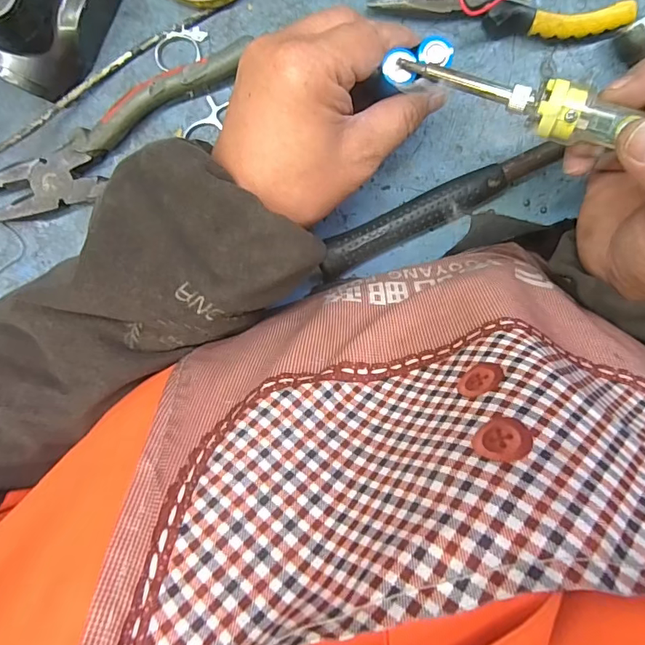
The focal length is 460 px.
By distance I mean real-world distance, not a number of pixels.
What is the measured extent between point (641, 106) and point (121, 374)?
272mm

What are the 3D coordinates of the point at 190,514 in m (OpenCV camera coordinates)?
(-0.041, 0.059, 0.159)

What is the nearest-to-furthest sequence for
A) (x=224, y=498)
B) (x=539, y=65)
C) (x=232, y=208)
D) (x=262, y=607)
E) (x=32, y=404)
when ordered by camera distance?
(x=262, y=607), (x=224, y=498), (x=232, y=208), (x=32, y=404), (x=539, y=65)

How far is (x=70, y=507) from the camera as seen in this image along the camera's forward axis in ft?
0.598

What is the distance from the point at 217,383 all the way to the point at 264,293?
50mm

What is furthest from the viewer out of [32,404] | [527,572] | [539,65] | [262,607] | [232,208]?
[539,65]

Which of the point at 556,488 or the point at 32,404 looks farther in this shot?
the point at 32,404

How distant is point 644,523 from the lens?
0.394 feet

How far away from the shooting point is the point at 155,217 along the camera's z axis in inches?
8.58

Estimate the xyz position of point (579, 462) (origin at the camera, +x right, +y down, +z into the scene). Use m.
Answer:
(0.072, 0.038, 0.130)

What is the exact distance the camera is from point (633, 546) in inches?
4.52

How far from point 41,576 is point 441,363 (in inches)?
6.05

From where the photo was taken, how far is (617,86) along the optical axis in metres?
0.183

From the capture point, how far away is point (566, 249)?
278mm

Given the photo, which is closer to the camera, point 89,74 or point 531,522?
point 531,522

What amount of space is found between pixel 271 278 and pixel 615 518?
163 mm

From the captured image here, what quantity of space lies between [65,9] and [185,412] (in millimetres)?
236

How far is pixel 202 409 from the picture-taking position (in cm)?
19.8

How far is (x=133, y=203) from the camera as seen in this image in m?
0.220

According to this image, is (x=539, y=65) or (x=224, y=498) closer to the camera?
(x=224, y=498)

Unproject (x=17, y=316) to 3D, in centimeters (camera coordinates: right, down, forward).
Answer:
(-14.9, -0.5, 24.2)

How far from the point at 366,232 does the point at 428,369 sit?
12.2 centimetres

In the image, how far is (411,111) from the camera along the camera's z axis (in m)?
0.230
